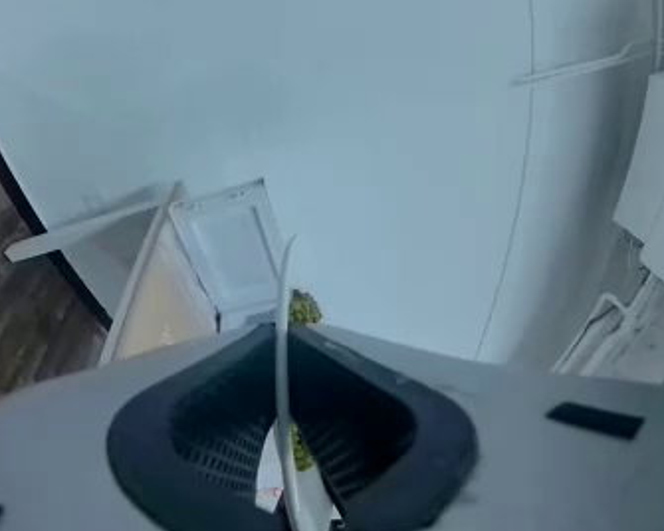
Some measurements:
Input: For this image, determine the depth of the plate at column 284, row 353.
a) 24 cm b) 53 cm c) 115 cm d) 11 cm
Output: d
Input: Judging from the image, how far is the plate at column 284, row 353 from the surface at column 488, row 209?
a) 145 cm b) 297 cm c) 71 cm
Output: a
Input: Distance of the surface at column 488, row 209 from the lens?
a) 133 cm b) 43 cm c) 92 cm d) 63 cm
Output: a
Input: Please determine whether the surface at column 115, row 109 is closer to the camera than the surface at column 165, row 4.
a) No b) Yes
Output: a
